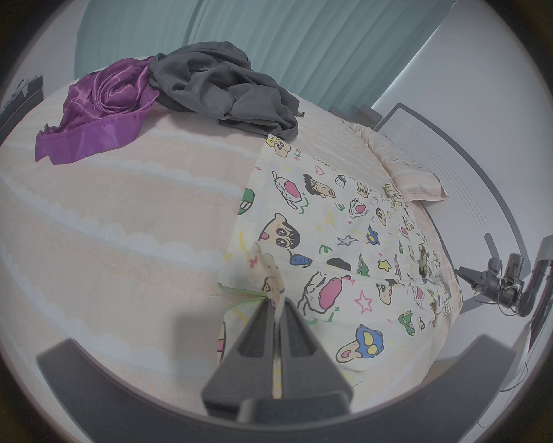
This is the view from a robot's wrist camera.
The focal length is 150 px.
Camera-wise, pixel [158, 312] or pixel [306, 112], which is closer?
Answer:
pixel [158, 312]
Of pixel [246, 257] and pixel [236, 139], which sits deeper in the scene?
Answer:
pixel [236, 139]
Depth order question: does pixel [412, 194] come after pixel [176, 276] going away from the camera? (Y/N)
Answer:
Y
